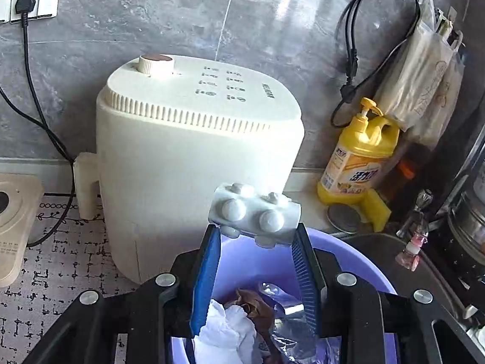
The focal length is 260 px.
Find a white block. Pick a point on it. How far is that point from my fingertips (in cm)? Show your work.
Where the fingertips would meet: pixel (253, 234), depth ~ 13.1 cm
White block: pixel (254, 215), depth ~ 11.2 cm
Forward = object depth - fingertip depth = 11.2 - 13.1 = -1.9 cm
Right of the fingertips ~ 0.1 cm
Down from the fingertips ~ -1.4 cm
Distance = sqrt(forward**2 + right**2 + down**2) = sqrt((-1.9)**2 + 0.1**2 + (-1.4)**2) = 2.4 cm
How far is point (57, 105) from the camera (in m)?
0.324
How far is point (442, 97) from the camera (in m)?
0.460
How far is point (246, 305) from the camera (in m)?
0.247
